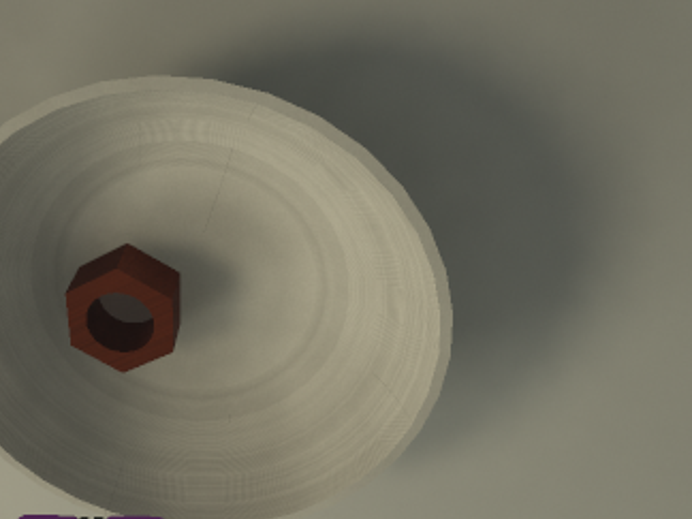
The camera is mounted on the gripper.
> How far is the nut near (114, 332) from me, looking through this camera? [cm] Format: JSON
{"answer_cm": 23.2}
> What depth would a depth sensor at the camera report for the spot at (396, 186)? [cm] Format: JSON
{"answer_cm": 18.9}
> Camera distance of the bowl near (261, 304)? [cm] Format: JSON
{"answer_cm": 23.9}
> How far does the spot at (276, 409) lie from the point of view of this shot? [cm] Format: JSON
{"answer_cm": 25.0}
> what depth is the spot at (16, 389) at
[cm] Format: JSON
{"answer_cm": 22.8}
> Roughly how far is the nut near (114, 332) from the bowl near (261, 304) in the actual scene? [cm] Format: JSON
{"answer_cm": 4.7}
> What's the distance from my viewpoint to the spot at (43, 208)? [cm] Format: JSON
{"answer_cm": 21.3}
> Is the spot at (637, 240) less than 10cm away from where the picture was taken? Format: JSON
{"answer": false}
